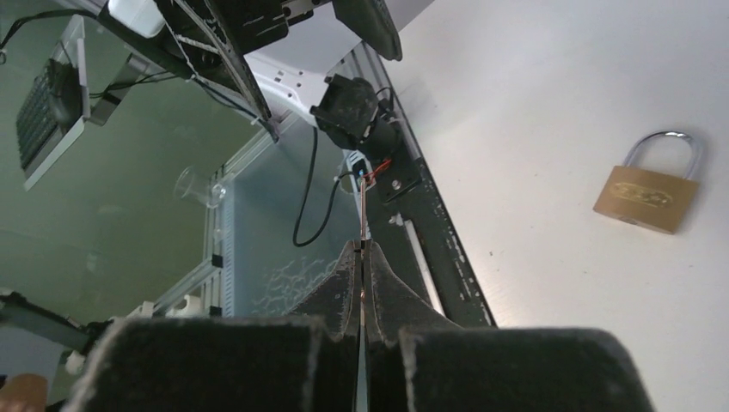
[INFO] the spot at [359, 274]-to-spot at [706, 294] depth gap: 19.6 centimeters
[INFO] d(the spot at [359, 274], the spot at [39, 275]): 162.3 centimeters
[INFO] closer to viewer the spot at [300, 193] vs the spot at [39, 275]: the spot at [300, 193]
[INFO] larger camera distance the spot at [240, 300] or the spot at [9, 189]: the spot at [9, 189]
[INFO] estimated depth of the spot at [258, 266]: 71.6 centimeters
